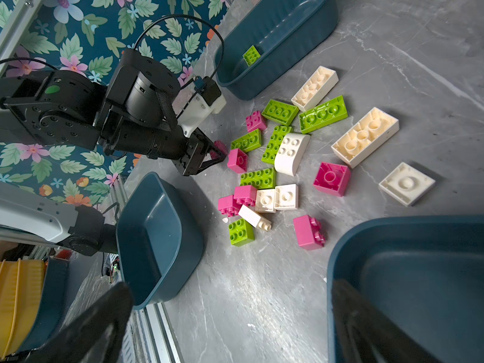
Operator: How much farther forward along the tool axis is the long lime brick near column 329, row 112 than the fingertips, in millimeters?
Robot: Approximately 236 mm.
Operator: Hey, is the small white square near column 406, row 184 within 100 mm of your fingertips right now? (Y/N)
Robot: N.
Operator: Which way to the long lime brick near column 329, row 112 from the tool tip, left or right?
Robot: Easy: right.
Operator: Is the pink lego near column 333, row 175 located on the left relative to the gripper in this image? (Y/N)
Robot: N.
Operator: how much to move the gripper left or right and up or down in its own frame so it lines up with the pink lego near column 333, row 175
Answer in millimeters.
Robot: Shift 134 mm right and 28 mm down.
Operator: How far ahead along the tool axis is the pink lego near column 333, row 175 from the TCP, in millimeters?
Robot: The pink lego near column 333, row 175 is 163 mm ahead.
